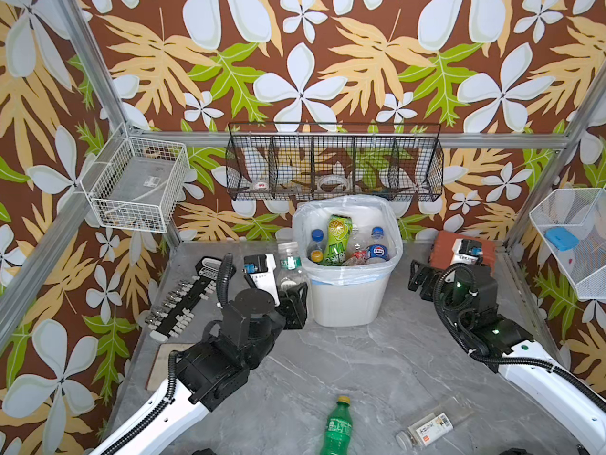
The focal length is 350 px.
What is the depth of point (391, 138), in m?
0.927
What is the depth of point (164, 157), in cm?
95.4
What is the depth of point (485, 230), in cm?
123.4
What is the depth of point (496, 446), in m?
0.819
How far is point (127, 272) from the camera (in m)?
0.975
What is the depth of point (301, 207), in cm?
89.2
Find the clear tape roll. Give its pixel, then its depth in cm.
(329, 183), 99.8 cm
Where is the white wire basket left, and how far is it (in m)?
(135, 184), 0.863 m
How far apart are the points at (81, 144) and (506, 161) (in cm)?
109.8
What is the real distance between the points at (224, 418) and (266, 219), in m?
0.639
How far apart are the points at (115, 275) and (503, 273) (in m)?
1.170
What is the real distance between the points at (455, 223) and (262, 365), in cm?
79.1
